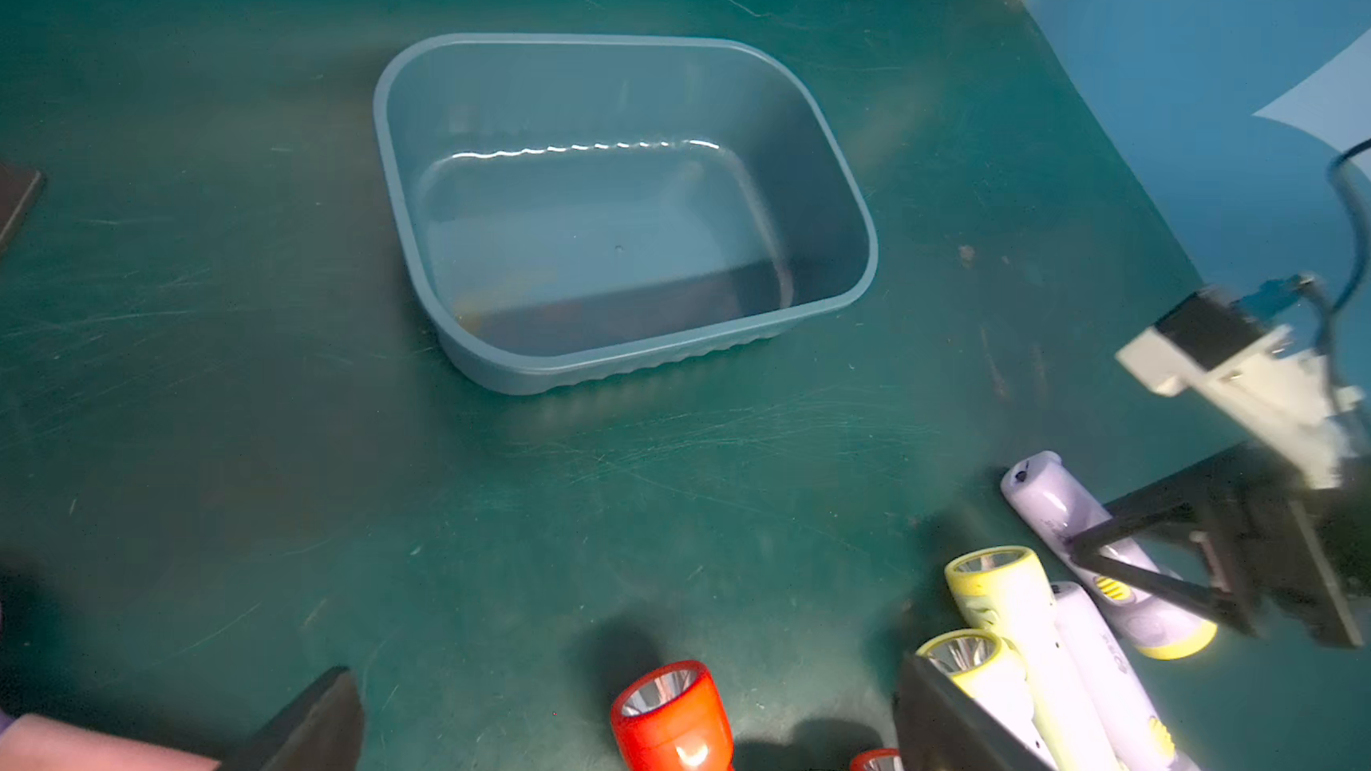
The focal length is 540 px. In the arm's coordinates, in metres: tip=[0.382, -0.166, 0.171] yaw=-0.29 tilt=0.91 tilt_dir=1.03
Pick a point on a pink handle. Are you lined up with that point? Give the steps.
Pink handle: pixel (61, 764)
Going straight down, the gripper lands at: (515, 626)
Gap right in the image ≈ -0.138 m
Gap up in the image ≈ -0.034 m
Image right, in the arm's axes = (cos(yaw), sin(yaw)) = (cos(-0.29), sin(-0.29)) = (0.958, -0.286)
Image up, in the arm's axes = (-sin(yaw), cos(yaw)) = (0.286, 0.958)
Move = gap right · image right + gap up · image up = -0.138 · (0.958, -0.286) + (-0.034) · (0.286, 0.958) = (-0.142, 0.007) m
Goal = tip + move = (0.382, -0.166) + (-0.142, 0.007) = (0.240, -0.159) m
Length of the move = √((-0.142)² + 0.007²) = 0.142 m
Lined up (within 0.02 m)? 0.142 ≥ 0.02, so no
